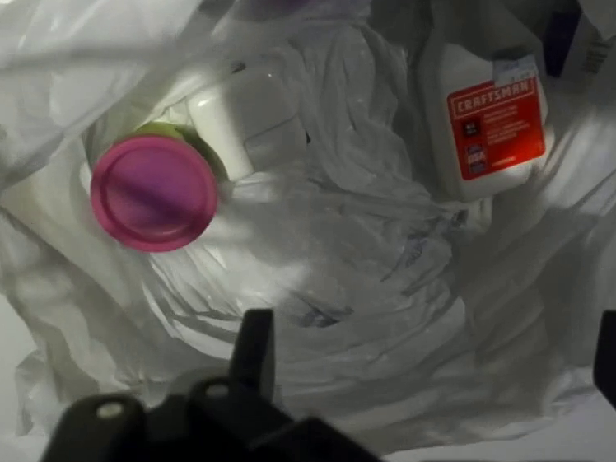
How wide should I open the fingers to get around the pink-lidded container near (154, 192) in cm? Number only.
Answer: 5.1
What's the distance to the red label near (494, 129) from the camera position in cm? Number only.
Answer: 29.0
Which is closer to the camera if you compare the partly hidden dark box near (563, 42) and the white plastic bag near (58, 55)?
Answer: white plastic bag
